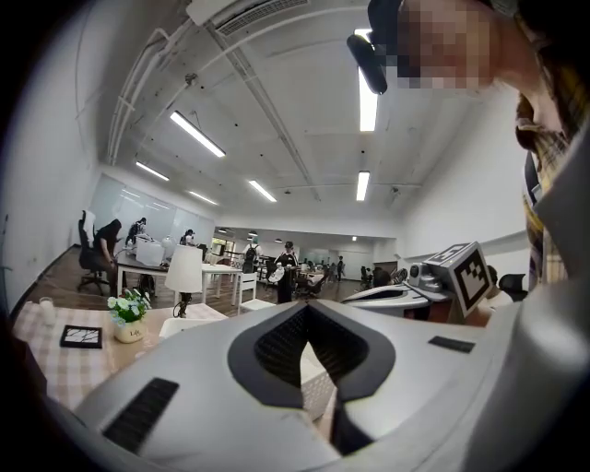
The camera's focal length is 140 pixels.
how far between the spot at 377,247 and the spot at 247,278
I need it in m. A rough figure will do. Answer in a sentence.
In the real scene, the spot at 377,247 and the spot at 247,278 are separated by 4.4 m, point to point.
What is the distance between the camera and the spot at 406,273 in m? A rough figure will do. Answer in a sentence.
The camera's distance to the spot at 406,273 comes out to 3.2 m.
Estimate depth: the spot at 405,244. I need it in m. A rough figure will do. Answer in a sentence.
The depth of the spot at 405,244 is 3.6 m.
